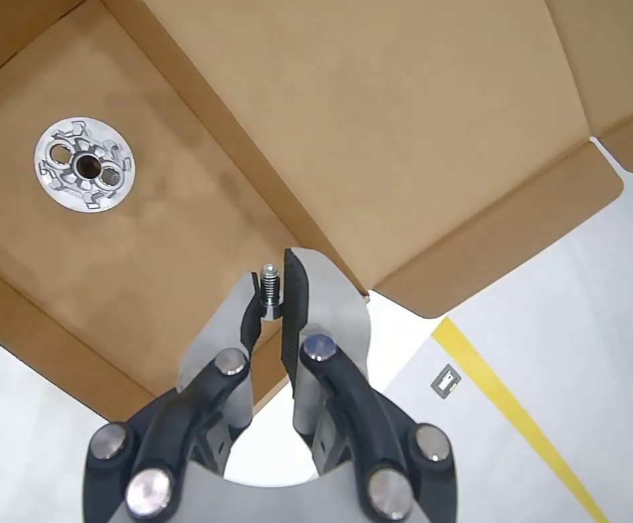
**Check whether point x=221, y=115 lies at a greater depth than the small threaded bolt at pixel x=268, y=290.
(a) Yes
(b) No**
(a) Yes

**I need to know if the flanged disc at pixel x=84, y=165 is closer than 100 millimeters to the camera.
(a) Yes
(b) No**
(b) No

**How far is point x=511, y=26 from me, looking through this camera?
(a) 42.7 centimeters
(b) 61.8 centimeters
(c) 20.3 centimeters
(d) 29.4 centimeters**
(c) 20.3 centimeters

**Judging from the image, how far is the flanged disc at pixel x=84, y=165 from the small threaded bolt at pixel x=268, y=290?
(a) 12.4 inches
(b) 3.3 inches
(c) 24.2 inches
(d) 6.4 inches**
(d) 6.4 inches

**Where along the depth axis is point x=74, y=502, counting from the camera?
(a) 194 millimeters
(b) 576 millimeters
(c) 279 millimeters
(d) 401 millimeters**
(c) 279 millimeters

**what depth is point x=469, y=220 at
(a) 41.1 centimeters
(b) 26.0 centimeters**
(b) 26.0 centimeters

